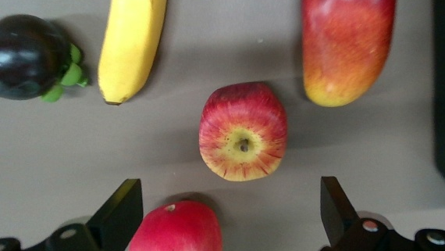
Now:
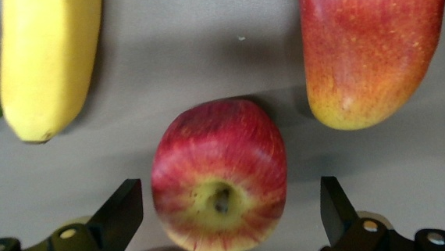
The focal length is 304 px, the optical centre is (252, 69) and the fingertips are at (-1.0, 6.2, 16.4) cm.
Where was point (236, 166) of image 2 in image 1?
[256, 121]
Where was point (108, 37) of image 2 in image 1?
[167, 35]
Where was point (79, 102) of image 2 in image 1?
[144, 79]
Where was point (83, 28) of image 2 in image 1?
[156, 28]
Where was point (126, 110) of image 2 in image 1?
[173, 87]
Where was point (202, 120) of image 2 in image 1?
[233, 92]
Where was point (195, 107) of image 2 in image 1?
[225, 86]
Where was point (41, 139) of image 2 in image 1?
[119, 101]
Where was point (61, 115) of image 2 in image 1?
[135, 85]
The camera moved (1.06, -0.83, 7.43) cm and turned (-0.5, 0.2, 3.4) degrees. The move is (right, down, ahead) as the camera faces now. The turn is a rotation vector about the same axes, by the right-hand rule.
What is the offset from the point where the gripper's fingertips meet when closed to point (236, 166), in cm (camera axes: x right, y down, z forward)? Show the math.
Match in image 1: (256, 121)
Lens distortion: small
Corrected for the turn = (256, 121) rotated by (0.5, -0.2, -3.4) degrees = (258, 118)
Shift in y = 118 - 166 = -48 px
Pixels from centre = 118 - 69 = 49 px
Depth = (focal length × move down - pixels from centre × move ahead) / shift = (304 × (-0.83) - 49 × 7.43) / (-48) = (-252.32 - 364.07) / (-48) = -616.39 / (-48) = 12.8 cm
Right of the camera = (x - centre x) × depth / focal length = (236 - 252) × 12.8 / 304 = -0.7 cm
Down from the camera = (y - centre y) × depth / focal length = (166 - 69) × 12.8 / 304 = 4.1 cm
Offset = (right, down, depth) - fingertips = (-0.7, 4.1, 12.8) - (-1.0, 6.2, 16.4) = (0.3, -2.1, -3.6) cm
Would closing now pinch that exact spot? no
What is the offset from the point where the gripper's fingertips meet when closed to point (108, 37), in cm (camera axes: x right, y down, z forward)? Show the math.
Match in image 1: (167, 35)
Lens distortion: small
Corrected for the turn = (167, 35) rotated by (0.5, -0.2, -3.4) degrees = (164, 37)
Shift in x = 164 - 108 = 56 px
Pixels from centre = 164 - 252 = -88 px
Depth = (focal length × move right - pixels from centre × move ahead) / shift = (304 × 1.06 - (-88) × 7.43) / 56 = (322.24 - (-653.84)) / 56 = 976.08 / 56 = 17.4 cm
Right of the camera = (x - centre x) × depth / focal length = (108 - 252) × 17.4 / 304 = -8.2 cm
Down from the camera = (y - centre y) × depth / focal length = (37 - 69) × 17.4 / 304 = -1.8 cm
Offset = (right, down, depth) - fingertips = (-8.2, -1.8, 17.4) - (-1.0, 6.2, 16.4) = (-7.2, -8.0, 1.0) cm
Would closing now pinch that exact spot? no
